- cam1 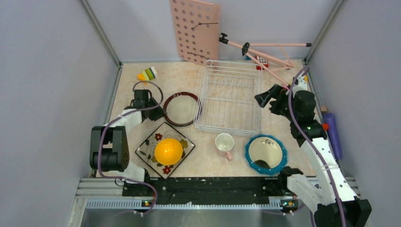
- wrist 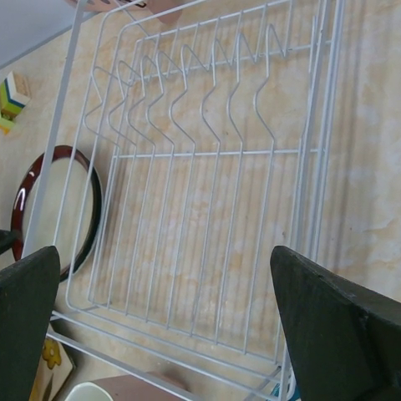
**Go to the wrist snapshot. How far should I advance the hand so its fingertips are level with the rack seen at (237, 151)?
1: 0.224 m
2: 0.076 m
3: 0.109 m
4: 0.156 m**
1: 0.224 m

